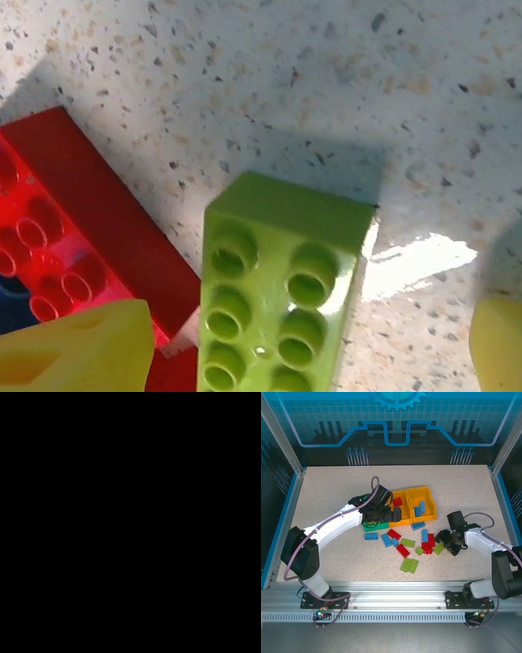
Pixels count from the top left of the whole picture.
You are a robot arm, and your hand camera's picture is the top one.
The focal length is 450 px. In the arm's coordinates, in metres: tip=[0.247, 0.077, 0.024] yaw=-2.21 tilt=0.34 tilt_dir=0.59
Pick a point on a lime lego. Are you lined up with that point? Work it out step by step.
Lime lego: at (280, 316)
Spot straight below the gripper: (310, 321)
Offset right in the picture: about -0.006 m
Offset up in the picture: about 0.000 m
Picture right, in the arm's axes = (cos(yaw), sin(yaw)) = (cos(-2.21), sin(-2.21)) = (-0.597, -0.803)
Picture up, in the arm's axes = (-sin(yaw), cos(yaw)) = (0.803, -0.597)
Move = offset right * picture right + offset up * picture up = -0.006 * (-0.597, -0.803) + 0.000 * (0.803, -0.597) = (0.004, 0.005) m
Target = tip + move = (0.247, 0.077) + (0.004, 0.005) = (0.251, 0.082) m
Distance to move = sqrt(0.004^2 + 0.005^2) = 0.006 m
Lined up (within 0.02 m)? 0.006 < 0.02, so yes
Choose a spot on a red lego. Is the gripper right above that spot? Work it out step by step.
Red lego: at (60, 219)
Spot straight below the gripper: (310, 321)
Offset right in the picture: about -0.061 m
Offset up in the picture: about 0.015 m
Picture right, in the arm's axes = (cos(yaw), sin(yaw)) = (cos(-2.21), sin(-2.21)) = (-0.597, -0.803)
Picture up, in the arm's axes = (-sin(yaw), cos(yaw)) = (0.803, -0.597)
Move = offset right * picture right + offset up * picture up = -0.061 * (-0.597, -0.803) + 0.015 * (0.803, -0.597) = (0.048, 0.040) m
Target = tip + move = (0.247, 0.077) + (0.048, 0.040) = (0.295, 0.117) m
Distance to move = sqrt(0.048^2 + 0.040^2) = 0.062 m
Lined up (within 0.02 m)? 0.062 >= 0.02, so no
